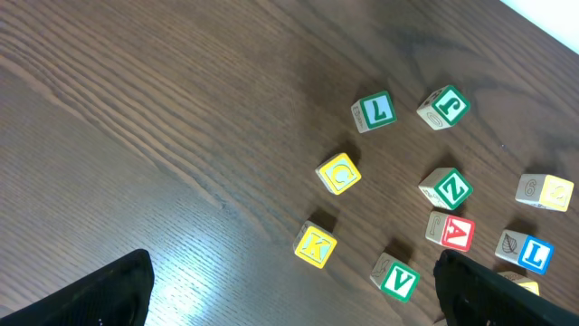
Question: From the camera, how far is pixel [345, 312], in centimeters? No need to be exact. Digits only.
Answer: 30

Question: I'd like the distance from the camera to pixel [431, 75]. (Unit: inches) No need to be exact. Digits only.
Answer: 12

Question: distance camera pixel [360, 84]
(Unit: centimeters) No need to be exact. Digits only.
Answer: 31

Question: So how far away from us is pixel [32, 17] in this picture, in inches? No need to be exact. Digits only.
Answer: 11

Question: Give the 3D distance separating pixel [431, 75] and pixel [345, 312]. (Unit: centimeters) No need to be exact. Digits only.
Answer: 27

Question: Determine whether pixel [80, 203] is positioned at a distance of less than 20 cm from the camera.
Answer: No.

